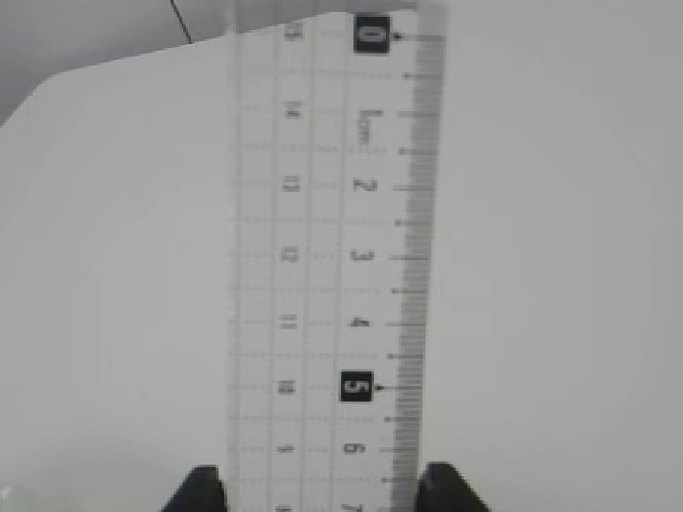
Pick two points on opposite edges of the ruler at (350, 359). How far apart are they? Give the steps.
Actual span ≈ 3.1 cm
Edges: (231, 359), (424, 360)
Span in the image = √((424 − 231)² + (360 − 359)²) = 193 px
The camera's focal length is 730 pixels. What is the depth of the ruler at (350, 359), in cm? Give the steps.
Depth = focal length × actual span ÷ span in the image = 730 × 3.1 ÷ 193 = 11.7 cm
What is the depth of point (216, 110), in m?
0.733
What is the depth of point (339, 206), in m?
0.112
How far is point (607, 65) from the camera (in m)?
0.558
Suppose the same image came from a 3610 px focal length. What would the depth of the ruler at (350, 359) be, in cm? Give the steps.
Depth = focal length × actual span ÷ span in the image = 3610 × 3.1 ÷ 193 = 58.0 cm
